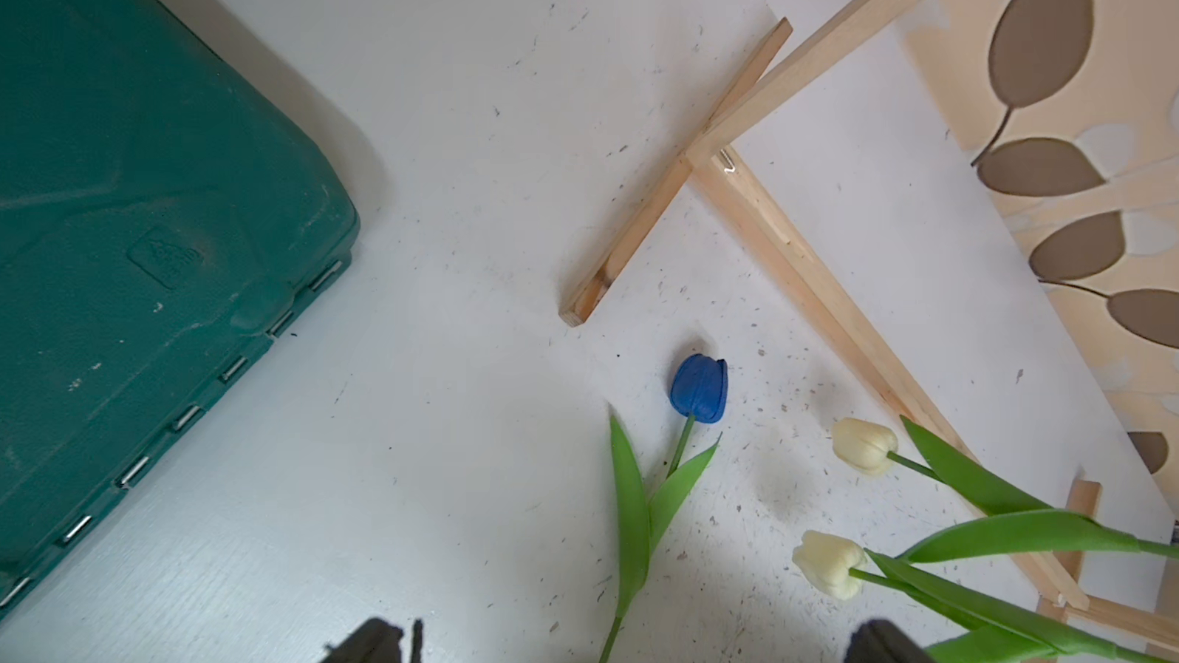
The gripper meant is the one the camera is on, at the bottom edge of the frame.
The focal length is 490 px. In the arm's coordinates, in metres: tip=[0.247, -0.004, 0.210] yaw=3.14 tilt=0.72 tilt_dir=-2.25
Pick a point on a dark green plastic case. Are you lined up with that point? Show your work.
Dark green plastic case: at (116, 230)
Going straight down, the gripper lands at: (454, 487)
Gap right in the picture ≈ -0.125 m
Gap up in the picture ≈ 0.102 m
Picture right, in the arm's axes = (cos(yaw), sin(yaw)) = (cos(3.14), sin(3.14)) = (-1.000, 0.002)
Picture up, in the arm's axes = (-sin(yaw), cos(yaw)) = (-0.002, -1.000)
Move = gap right × picture right + gap up × picture up = -0.125 × (-1.000, 0.002) + 0.102 × (-0.002, -1.000) = (0.125, -0.102) m
Goal = tip + move = (0.247, -0.004) + (0.125, -0.102) = (0.372, -0.106) m
Distance to move = √(0.125² + (-0.102)²) = 0.161 m
Lined up (within 0.02 m)? 0.161 ≥ 0.02, so no
